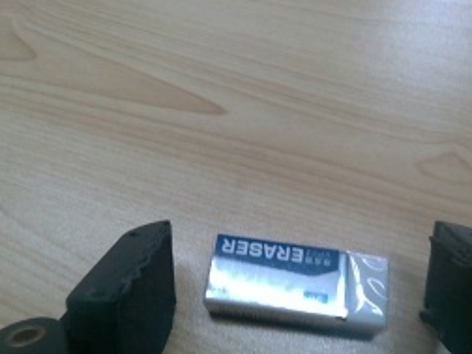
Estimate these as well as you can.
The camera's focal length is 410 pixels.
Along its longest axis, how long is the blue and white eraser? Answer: 4.2cm
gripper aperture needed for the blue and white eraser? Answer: 1.8cm
